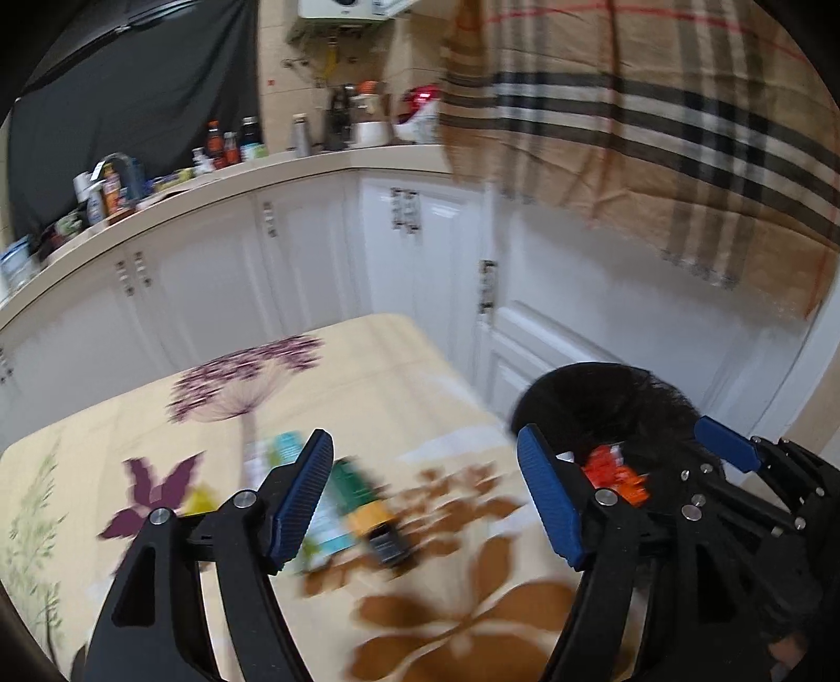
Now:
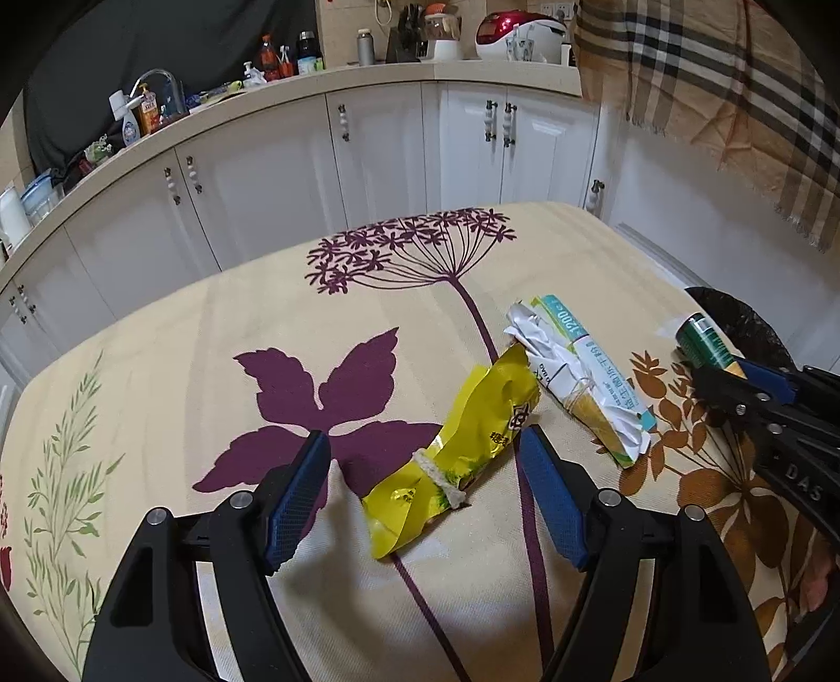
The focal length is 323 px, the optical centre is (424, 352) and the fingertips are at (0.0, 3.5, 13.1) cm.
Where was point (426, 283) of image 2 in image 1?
[227, 417]
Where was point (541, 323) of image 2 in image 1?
[263, 460]
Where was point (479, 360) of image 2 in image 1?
[232, 480]
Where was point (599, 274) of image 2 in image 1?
[368, 400]
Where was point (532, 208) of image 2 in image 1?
[351, 327]
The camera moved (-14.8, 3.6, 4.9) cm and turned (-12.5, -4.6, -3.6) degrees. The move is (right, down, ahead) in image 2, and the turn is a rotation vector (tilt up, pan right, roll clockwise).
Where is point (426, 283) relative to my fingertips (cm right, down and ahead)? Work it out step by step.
In image 1: (227, 417)
Lens distortion: too large to triangulate
Depth ≈ 19.9 cm
Right of the camera = (x − centre x) × depth / focal length = (426 − 424) × 19.9 / 323 = 0.1 cm
Down from the camera = (y − centre y) × depth / focal length = (283 − 352) × 19.9 / 323 = -4.3 cm
Offset = (right, down, depth) − fingertips = (0.1, -4.3, 19.9) − (0.0, 3.5, 13.1) = (0.1, -7.8, 6.8) cm
Between the fingers? no
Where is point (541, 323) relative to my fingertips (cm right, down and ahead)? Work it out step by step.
In image 1: (263, 460)
Lens distortion: too large to triangulate
Depth ≈ 14.7 cm
Right of the camera ≈ 5.6 cm
Down from the camera ≈ -1.4 cm
Offset = (right, down, depth) − fingertips = (5.6, -1.4, 14.7) − (0.0, 3.5, 13.1) = (5.6, -4.9, 1.6) cm
Between the fingers? no
